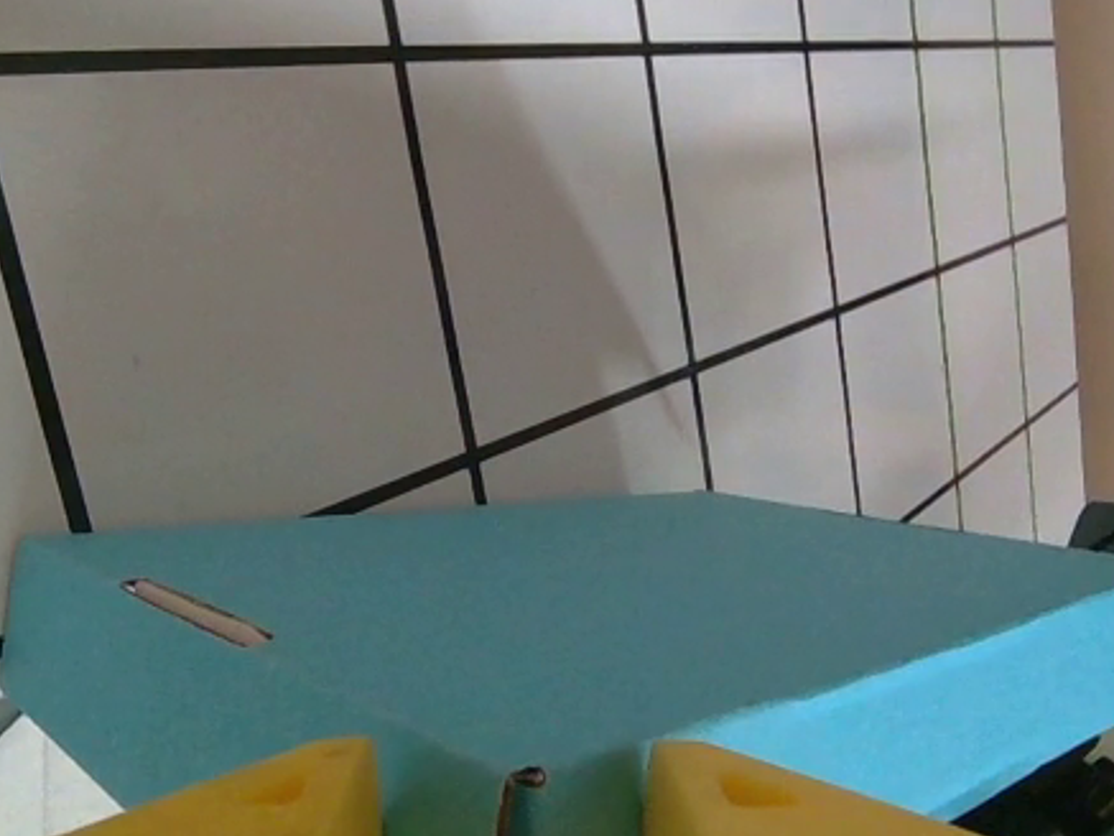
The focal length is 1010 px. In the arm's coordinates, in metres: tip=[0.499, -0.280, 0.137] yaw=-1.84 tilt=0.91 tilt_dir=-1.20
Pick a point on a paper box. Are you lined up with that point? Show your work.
Paper box: pixel (513, 648)
Going straight down, the gripper lands at: (510, 785)
Offset right in the image ≈ 0.022 m
Offset up in the image ≈ 0.007 m
Image right, in the arm's axes = (cos(yaw), sin(yaw)) = (cos(-1.84), sin(-1.84)) = (-0.266, -0.964)
Image up, in the arm's axes = (-sin(yaw), cos(yaw)) = (0.964, -0.266)
Move = offset right · image right + offset up · image up = 0.022 · (-0.266, -0.964) + 0.007 · (0.964, -0.266) = (0.001, -0.023) m
Target = tip + move = (0.499, -0.280) + (0.001, -0.023) = (0.500, -0.303) m
Distance to move = √(0.001² + (-0.023)²) = 0.023 m
Lined up (within 0.02 m)? 0.023 ≥ 0.02, so no
